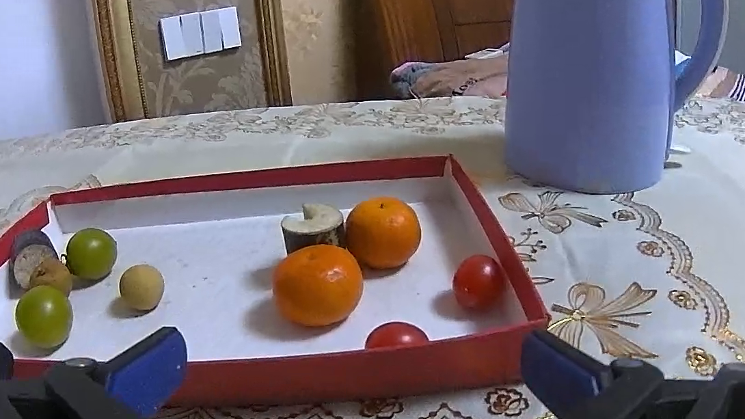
After rotating the image 360 degrees, does the blue kettle appear to the left of the tangerine @ (316, 281)?
Answer: no
Compared with the tangerine @ (316, 281), does the blue kettle need the focus ring turned more toward infinity?
Answer: yes
Pushing the blue kettle in a straight line until it touches the tangerine @ (316, 281): which way does the blue kettle travel in the camera's view, left or right?
Answer: left
In 'the tangerine @ (316, 281) is ___ the camera than the blue kettle', which phrase, closer to or farther from, would make the sentence right?
Answer: closer to
Could the robot's hand less easily wrap fully around the blue kettle than around the tangerine @ (316, 281)?
Answer: yes
